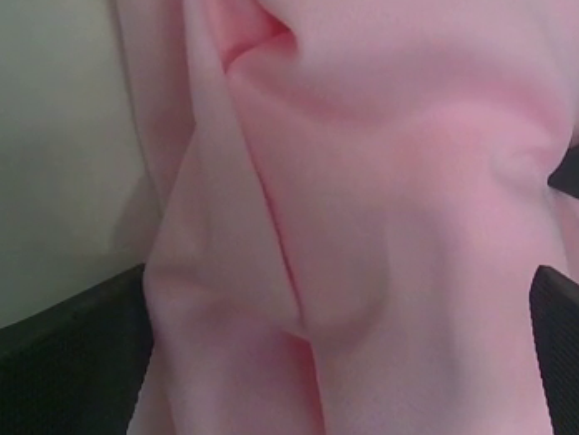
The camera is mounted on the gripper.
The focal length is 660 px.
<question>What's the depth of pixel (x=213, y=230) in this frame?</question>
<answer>13.7 centimetres or so.</answer>
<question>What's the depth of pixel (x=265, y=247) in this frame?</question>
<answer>13.9 centimetres or so.</answer>
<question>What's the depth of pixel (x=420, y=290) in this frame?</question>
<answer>15.0 centimetres or so.</answer>
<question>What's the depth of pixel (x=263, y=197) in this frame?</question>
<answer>13.6 centimetres or so.</answer>
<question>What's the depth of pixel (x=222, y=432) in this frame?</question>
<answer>15.3 centimetres or so.</answer>
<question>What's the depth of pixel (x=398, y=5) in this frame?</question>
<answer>13.4 centimetres or so.</answer>
